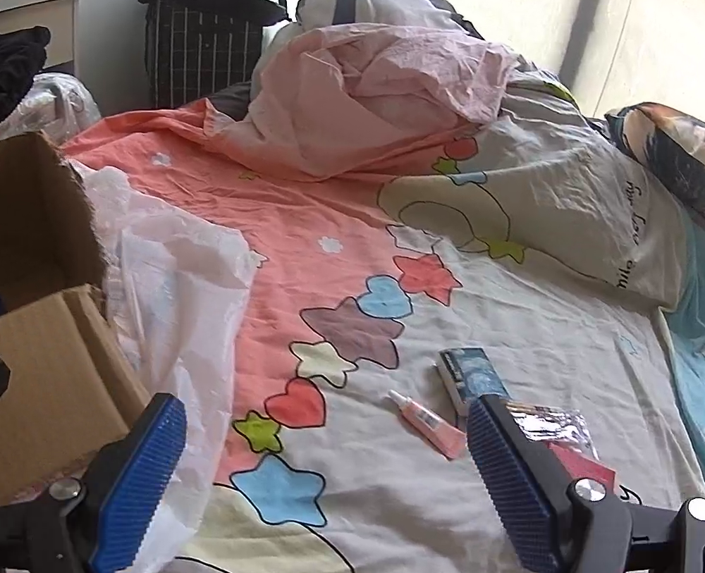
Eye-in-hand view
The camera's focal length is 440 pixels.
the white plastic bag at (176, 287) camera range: 0.380 metres
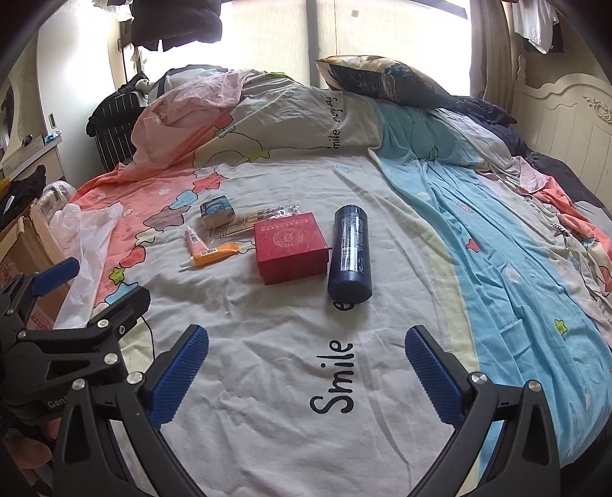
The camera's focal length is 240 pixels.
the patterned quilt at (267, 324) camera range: 0.210 metres
